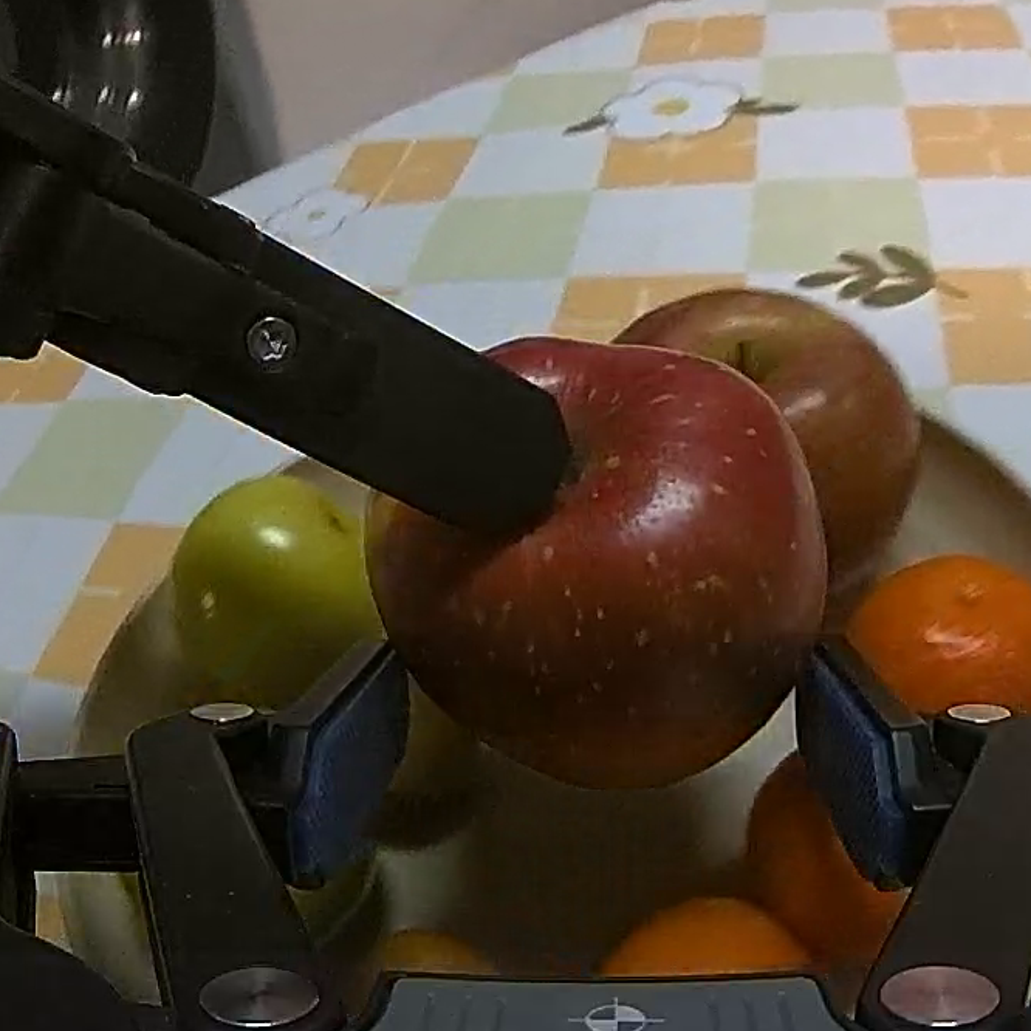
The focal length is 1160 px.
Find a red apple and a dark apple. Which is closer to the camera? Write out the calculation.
Red apple: at (624, 643), depth: about 11.9 cm
Dark apple: at (839, 390), depth: about 20.4 cm
Comparison: 11.9 < 20.4
Closer to the camera: red apple
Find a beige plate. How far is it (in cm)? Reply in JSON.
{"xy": [547, 873], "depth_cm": 19.3}
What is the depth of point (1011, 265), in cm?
32.2
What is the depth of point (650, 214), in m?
0.377
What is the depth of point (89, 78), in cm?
111.8
